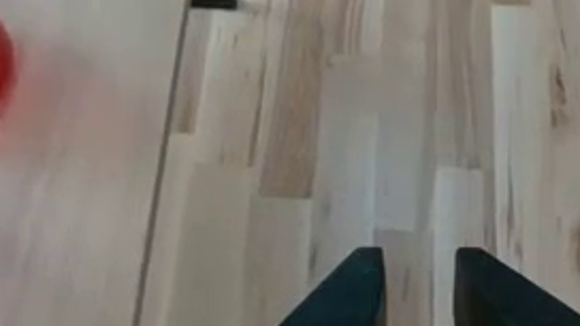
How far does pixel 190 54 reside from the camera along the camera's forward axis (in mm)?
547

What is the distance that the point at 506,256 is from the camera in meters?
0.476

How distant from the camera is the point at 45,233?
346 mm

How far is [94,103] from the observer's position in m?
0.370

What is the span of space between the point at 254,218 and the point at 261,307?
0.208 feet

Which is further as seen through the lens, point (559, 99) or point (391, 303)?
point (559, 99)

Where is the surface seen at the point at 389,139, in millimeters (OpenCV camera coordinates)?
(75, -17, 513)

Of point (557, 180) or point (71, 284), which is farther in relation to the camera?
point (557, 180)

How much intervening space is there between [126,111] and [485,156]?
0.876 ft

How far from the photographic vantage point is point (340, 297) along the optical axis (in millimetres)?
85

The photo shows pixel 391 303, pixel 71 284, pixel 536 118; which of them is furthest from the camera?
pixel 536 118

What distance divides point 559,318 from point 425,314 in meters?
0.403

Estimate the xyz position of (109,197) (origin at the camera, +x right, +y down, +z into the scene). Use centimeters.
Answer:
(-8.7, 1.7, 35.1)

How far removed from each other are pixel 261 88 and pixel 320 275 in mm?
151

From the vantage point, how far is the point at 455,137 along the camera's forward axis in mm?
510

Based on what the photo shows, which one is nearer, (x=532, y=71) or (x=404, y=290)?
(x=404, y=290)

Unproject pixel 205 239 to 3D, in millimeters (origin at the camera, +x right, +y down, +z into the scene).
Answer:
(-57, 54, 493)

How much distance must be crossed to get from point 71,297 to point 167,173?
7.35 inches

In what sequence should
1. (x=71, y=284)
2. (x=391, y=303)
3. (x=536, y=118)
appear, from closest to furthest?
(x=71, y=284), (x=391, y=303), (x=536, y=118)

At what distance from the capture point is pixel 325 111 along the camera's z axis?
523 mm

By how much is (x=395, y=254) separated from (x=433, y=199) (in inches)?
1.98

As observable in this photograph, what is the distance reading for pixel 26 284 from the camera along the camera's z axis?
33.7cm

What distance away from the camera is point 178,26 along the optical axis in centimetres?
38.4
